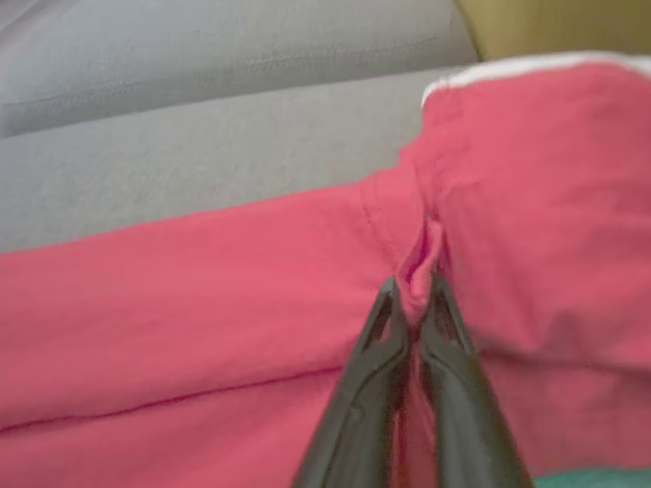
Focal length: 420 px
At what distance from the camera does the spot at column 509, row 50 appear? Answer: About 42.0 cm.
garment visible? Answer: Yes.
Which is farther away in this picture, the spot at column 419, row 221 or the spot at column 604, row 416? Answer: The spot at column 419, row 221.
